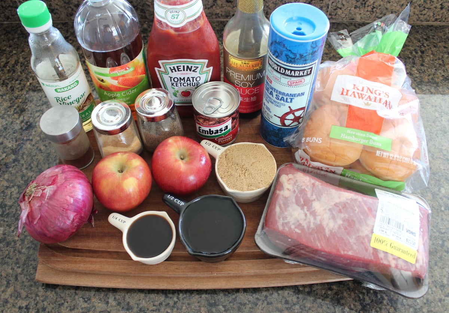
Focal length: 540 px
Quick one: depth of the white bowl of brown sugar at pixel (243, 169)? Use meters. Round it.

Roughly 0.70 m from the viewpoint.

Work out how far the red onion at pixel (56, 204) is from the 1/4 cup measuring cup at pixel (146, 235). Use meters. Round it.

Close to 0.11 m.

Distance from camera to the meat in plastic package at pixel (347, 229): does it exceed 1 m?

No.

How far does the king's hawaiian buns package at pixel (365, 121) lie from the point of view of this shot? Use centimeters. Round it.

Approximately 68 cm.

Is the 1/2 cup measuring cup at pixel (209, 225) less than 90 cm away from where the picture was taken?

Yes.

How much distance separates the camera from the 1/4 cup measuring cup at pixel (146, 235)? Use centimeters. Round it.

Somewhere near 65 cm.

